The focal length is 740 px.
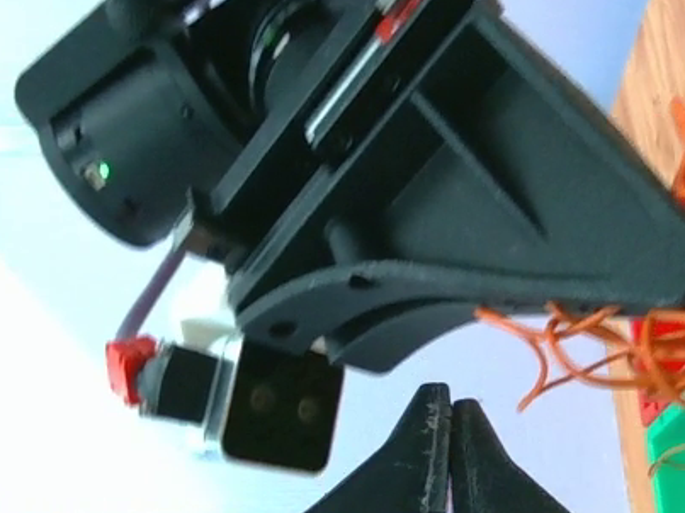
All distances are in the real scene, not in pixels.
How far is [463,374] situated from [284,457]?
62.9 cm

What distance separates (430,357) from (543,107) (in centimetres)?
72.4

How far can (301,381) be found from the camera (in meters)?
0.24

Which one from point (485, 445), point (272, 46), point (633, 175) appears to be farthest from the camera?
point (272, 46)

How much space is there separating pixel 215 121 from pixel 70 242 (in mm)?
785

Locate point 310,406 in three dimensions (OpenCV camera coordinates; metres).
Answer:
(-0.010, 0.050, 0.244)

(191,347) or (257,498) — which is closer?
(191,347)

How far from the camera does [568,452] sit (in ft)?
2.55

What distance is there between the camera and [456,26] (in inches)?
6.52

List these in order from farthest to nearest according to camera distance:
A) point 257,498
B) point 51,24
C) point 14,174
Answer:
point 14,174 → point 51,24 → point 257,498

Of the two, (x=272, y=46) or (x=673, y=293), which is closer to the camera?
(x=673, y=293)

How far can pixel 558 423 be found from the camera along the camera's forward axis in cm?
79.8

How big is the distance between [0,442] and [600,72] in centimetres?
81.5

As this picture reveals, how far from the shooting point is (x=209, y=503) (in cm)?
77.9

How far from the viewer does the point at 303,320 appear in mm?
193

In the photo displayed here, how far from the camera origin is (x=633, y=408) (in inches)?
28.85

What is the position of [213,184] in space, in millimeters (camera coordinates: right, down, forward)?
(-43, -24, 262)

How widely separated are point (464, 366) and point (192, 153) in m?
0.64

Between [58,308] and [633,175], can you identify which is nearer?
[633,175]

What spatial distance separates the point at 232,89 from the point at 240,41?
0.66 inches

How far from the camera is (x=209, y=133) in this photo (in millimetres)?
253

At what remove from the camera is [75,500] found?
794 mm

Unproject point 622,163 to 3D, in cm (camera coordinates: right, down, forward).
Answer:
(5.3, -1.8, 13.4)
